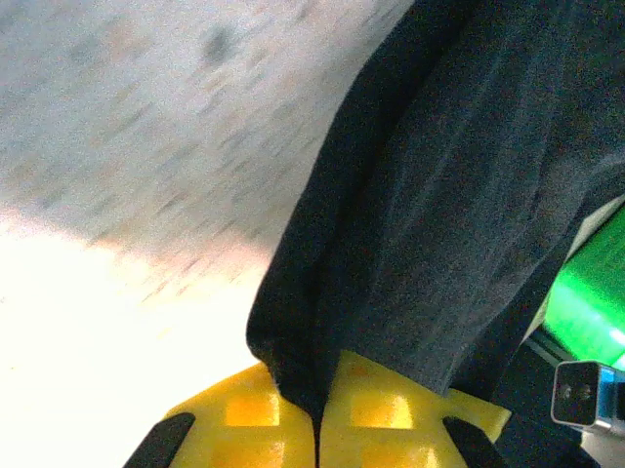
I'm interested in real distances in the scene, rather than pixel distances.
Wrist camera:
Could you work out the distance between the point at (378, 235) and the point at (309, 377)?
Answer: ~5.8 centimeters
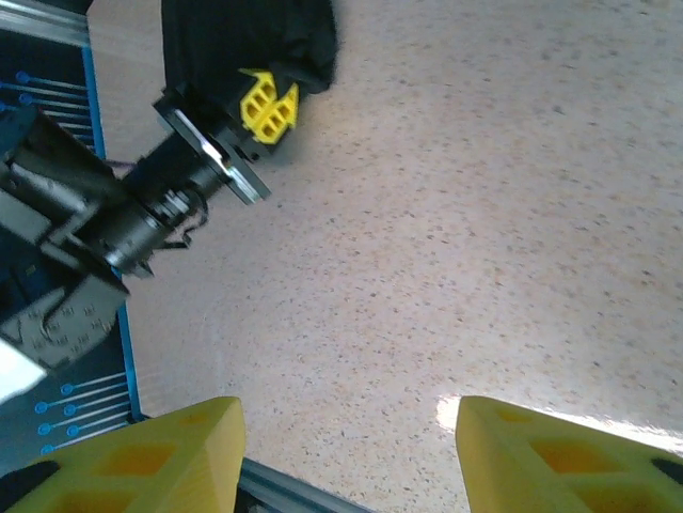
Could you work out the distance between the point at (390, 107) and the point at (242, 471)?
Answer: ~44.7 centimeters
